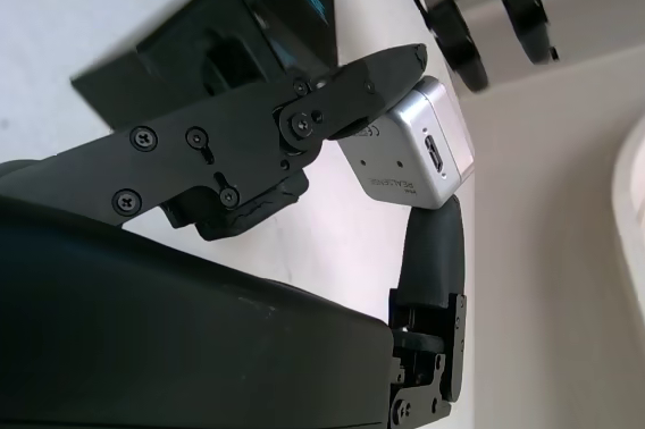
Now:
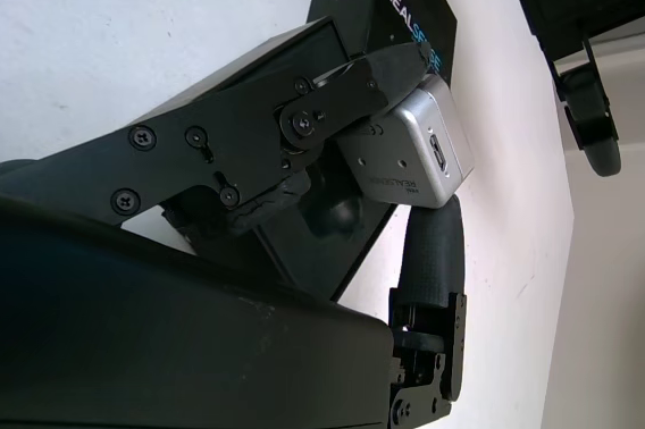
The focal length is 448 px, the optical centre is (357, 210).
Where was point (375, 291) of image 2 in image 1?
[301, 205]
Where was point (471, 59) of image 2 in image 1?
[350, 3]
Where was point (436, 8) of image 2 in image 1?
out of view
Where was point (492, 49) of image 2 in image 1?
out of view
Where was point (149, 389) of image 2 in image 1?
on the gripper
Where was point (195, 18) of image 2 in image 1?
out of view
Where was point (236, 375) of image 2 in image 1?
on the gripper
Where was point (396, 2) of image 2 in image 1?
out of view
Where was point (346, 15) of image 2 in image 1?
out of view
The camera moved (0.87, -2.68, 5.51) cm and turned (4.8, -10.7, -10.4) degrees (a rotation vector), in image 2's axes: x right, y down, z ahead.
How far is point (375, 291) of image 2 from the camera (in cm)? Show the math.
Same point in image 1: (301, 205)
Lens distortion: small
With the camera's turn undone = (301, 205) rotated by (-4.8, 10.7, 10.4) degrees = (383, 240)
Parallax in y = 240 - 291 = -51 px
Pixels from centre = 240 - 210 = 30 px
Depth = (focal length * move down - pixels from centre * move ahead) / parallax = (448 * (-2.68) - 30 * 5.51) / (-51) = (-1200.64 - 165.3) / (-51) = -1365.94 / (-51) = 26.8 cm
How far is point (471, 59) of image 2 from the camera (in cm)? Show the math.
Same point in image 1: (350, 3)
Lens distortion: small
With the camera's turn undone = (350, 3) rotated by (-4.8, 10.7, 10.4) degrees = (467, 53)
Parallax in y = 53 - 59 = -6 px, too small to triangulate
Estimated depth ~ 44.2 cm
